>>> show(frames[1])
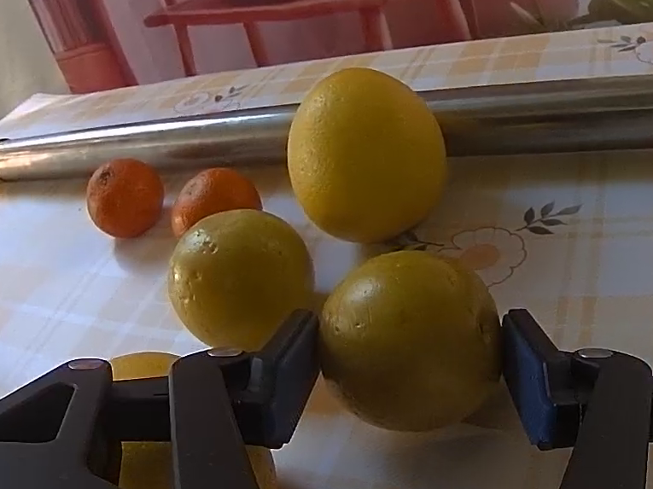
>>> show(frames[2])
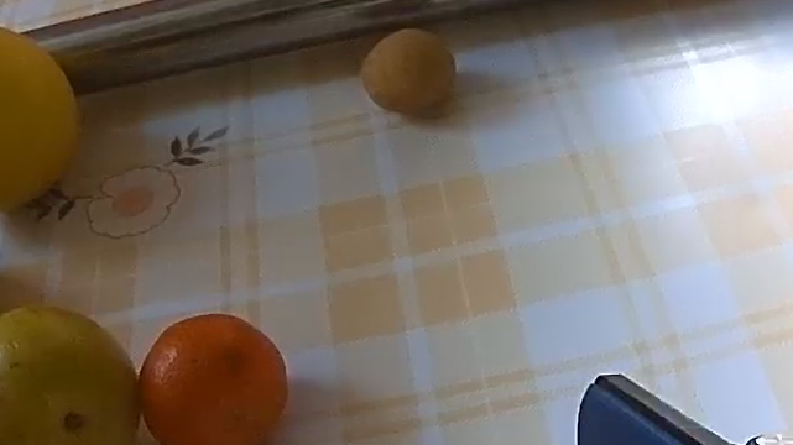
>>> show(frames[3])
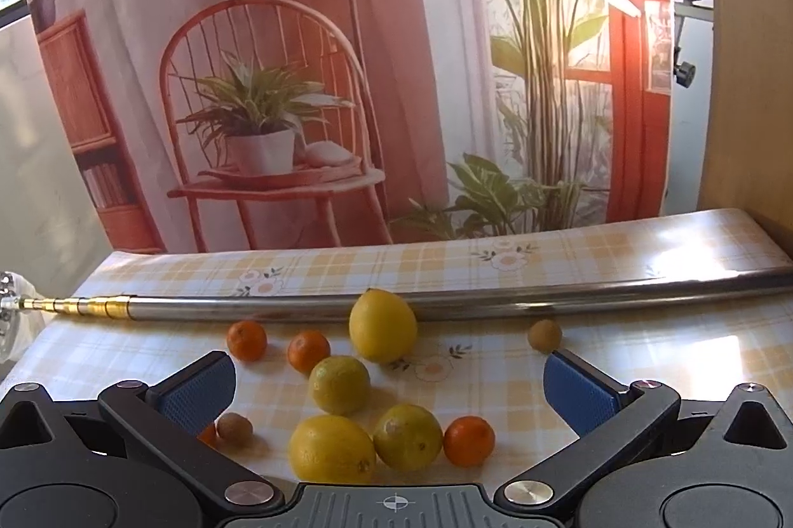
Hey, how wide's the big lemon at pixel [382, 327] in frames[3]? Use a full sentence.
The width across the big lemon at pixel [382, 327] in frames[3] works out to 58mm.

